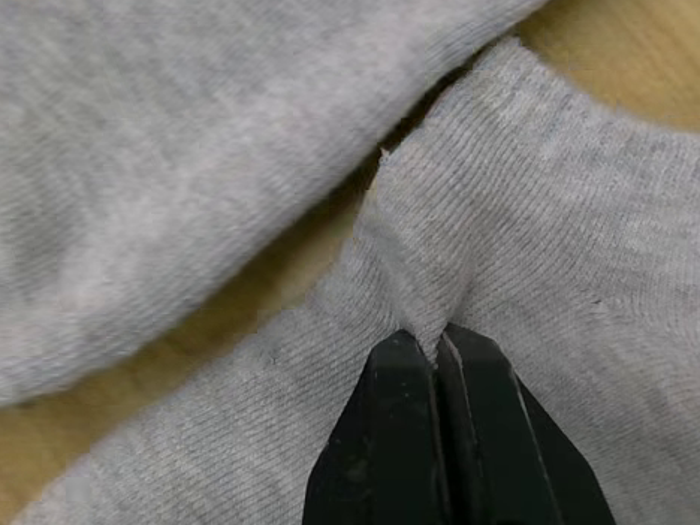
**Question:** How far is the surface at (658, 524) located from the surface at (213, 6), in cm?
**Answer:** 11.3 centimetres

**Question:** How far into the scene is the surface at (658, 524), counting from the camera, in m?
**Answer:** 0.088 metres

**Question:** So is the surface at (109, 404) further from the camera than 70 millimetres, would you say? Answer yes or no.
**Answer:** Yes

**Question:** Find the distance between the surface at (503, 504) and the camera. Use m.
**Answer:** 0.059 metres

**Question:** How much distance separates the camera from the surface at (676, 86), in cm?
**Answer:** 11.8 centimetres

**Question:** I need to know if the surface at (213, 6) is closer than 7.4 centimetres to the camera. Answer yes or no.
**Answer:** No

